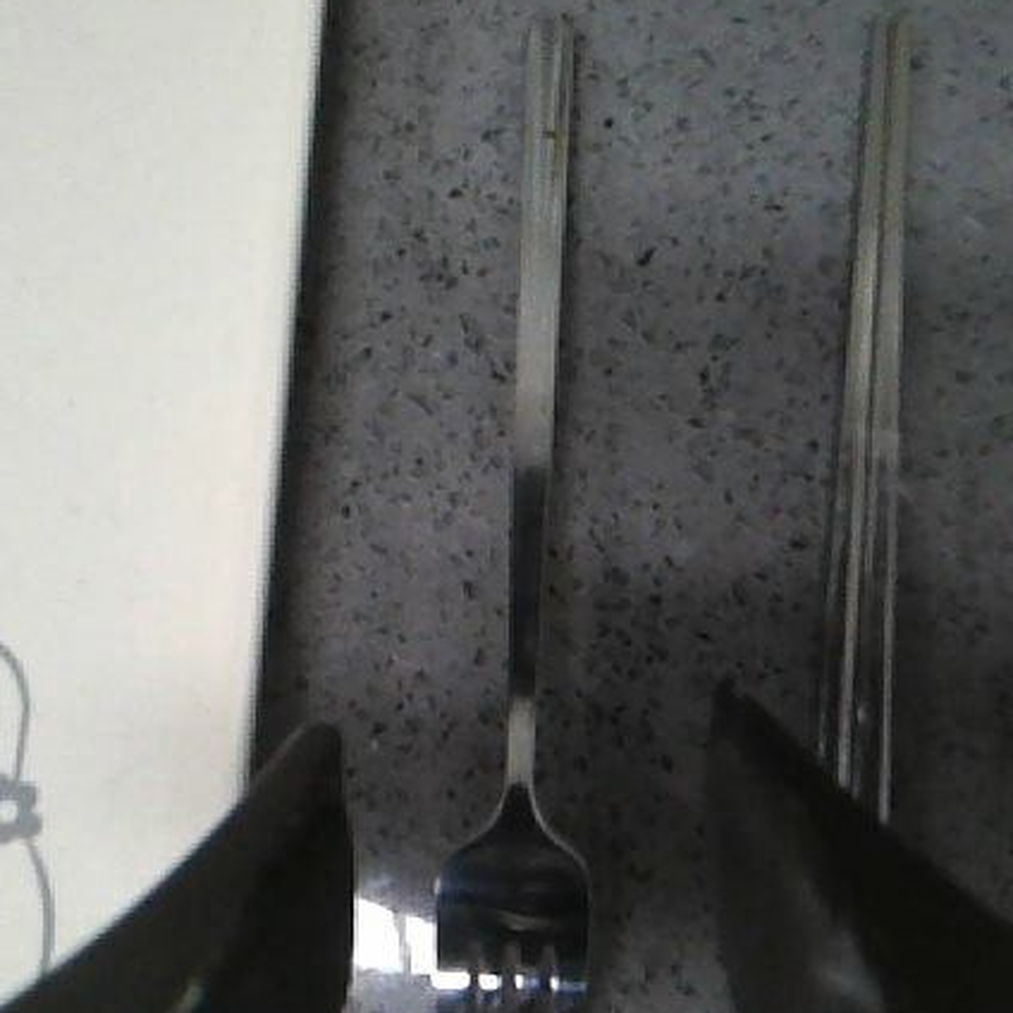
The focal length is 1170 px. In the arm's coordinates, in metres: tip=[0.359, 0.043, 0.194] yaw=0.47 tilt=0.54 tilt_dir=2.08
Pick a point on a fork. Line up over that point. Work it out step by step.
Fork: pixel (512, 889)
Where the gripper would land: (548, 758)
Gap right in the picture ≈ -0.006 m
Gap up in the picture ≈ -0.018 m
Picture right, in the arm's axes = (cos(yaw), sin(yaw)) = (cos(0.47), sin(0.47)) = (0.892, 0.453)
Picture up, in the arm's axes = (-sin(yaw), cos(yaw)) = (-0.453, 0.892)
Move = gap right × picture right + gap up × picture up = -0.006 × (0.892, 0.453) + (-0.018) × (-0.453, 0.892) = (0.003, -0.019) m
New position = tip + move = (0.359, 0.043) + (0.003, -0.019) = (0.362, 0.024) m
Length of the move = √(0.003² + (-0.019)²) = 0.019 m
Already lined up (within 0.02 m)? 0.019 < 0.02, so yes
